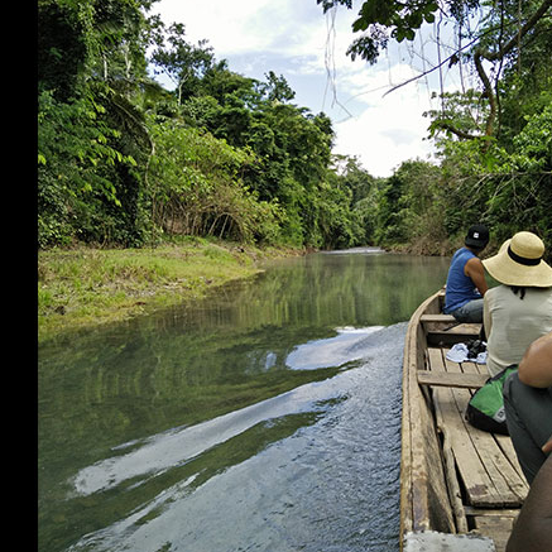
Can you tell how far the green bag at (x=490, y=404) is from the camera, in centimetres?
282 cm
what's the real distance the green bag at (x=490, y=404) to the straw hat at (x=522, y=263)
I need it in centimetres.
71 cm
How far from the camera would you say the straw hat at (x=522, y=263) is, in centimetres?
276 cm
